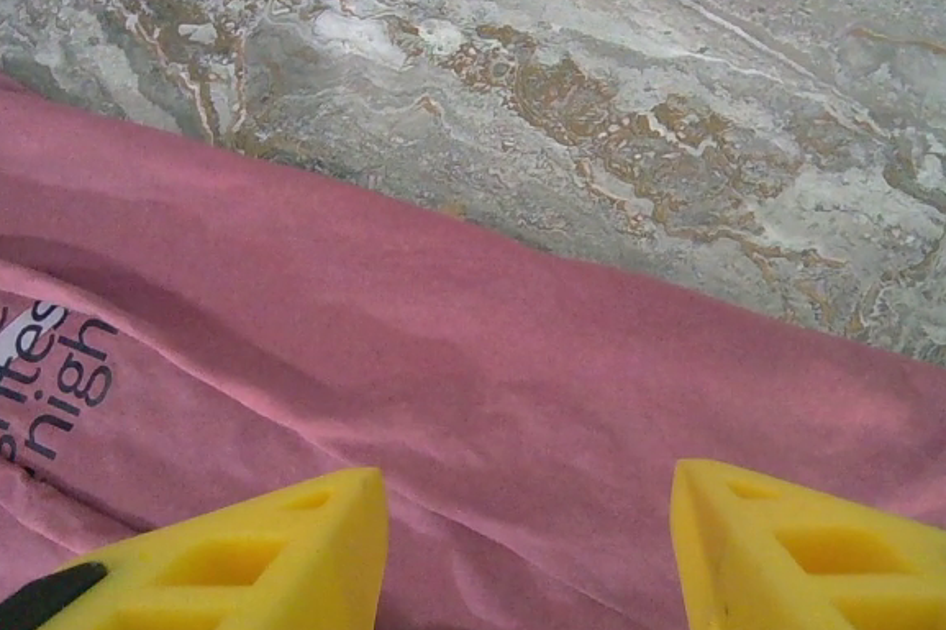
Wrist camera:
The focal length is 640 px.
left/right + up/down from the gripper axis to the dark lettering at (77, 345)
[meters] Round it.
0.15 m left, 0.05 m down

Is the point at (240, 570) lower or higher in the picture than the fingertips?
lower

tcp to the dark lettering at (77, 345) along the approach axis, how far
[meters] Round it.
0.11 m

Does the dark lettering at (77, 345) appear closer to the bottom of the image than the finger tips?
no

